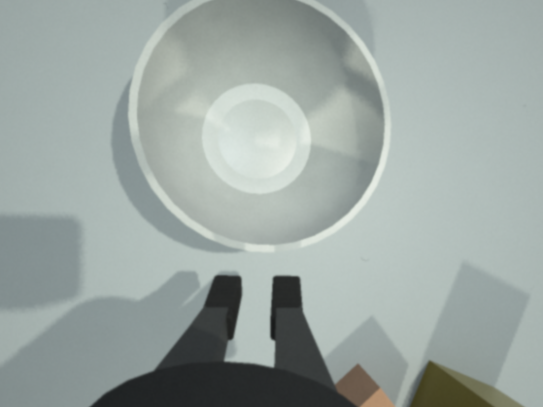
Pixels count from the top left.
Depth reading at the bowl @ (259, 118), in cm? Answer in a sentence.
The z-distance from the camera to the bowl @ (259, 118) is 17.4 cm.
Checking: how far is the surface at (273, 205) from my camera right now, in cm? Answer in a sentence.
Looking through the camera, the surface at (273, 205) is about 16.9 cm away.
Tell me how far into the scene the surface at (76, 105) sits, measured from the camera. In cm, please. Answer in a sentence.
The surface at (76, 105) sits 16.3 cm from the camera.
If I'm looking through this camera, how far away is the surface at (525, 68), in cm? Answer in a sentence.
The distance from the camera to the surface at (525, 68) comes out to 21.0 cm.
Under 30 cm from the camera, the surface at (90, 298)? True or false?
true
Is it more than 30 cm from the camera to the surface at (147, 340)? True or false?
false
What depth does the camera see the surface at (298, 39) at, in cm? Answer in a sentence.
The surface at (298, 39) sits 15.6 cm from the camera.
